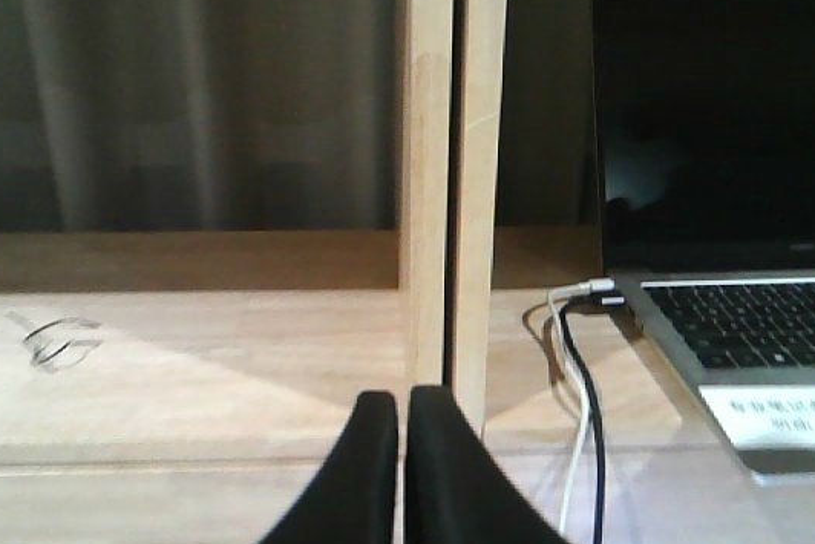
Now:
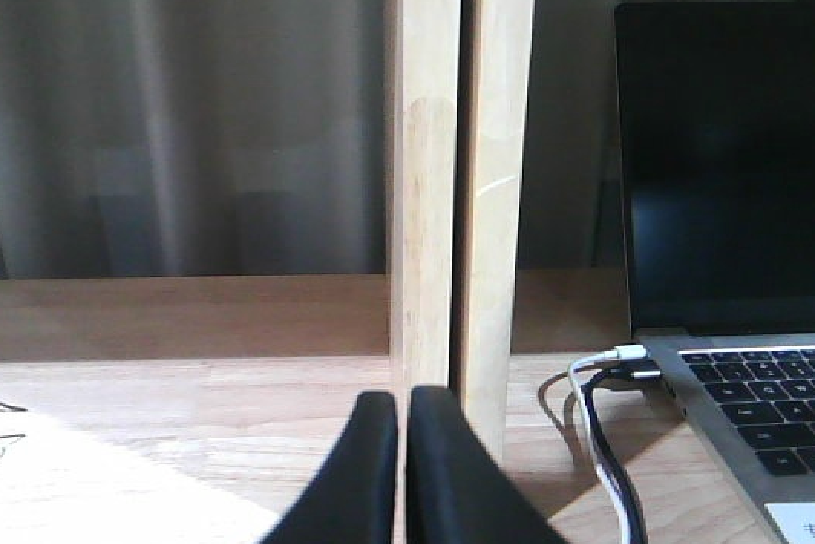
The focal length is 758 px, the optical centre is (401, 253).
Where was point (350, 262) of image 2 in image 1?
[363, 220]
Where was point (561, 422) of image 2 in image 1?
[540, 337]
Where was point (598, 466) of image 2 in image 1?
[568, 367]
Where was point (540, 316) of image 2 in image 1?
[526, 261]
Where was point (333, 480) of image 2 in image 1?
on the gripper
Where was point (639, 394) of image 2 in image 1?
[606, 316]
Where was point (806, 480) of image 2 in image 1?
[734, 373]
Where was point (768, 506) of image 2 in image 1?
[700, 390]
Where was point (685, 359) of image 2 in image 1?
[646, 290]
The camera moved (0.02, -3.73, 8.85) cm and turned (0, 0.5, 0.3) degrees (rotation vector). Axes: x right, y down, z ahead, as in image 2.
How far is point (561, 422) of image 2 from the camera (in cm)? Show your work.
In image 1: (540, 337)
Lens distortion: small
With the camera's turn undone = (540, 337) rotated by (0, -0.5, -0.3) degrees = (534, 336)
Shift in y = 336 - 422 = -86 px
Pixels from centre = 336 - 253 = 83 px
Depth = (focal length * move down - pixels from centre * move ahead) / shift = (758 * (-3.73) - 83 * 8.85) / (-86) = (-2827.34 - 734.55) / (-86) = -3561.89 / (-86) = 41.4 cm
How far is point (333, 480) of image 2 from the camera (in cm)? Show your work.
In image 1: it moves with the camera, so can't triangulate
Depth: about 8.9 cm
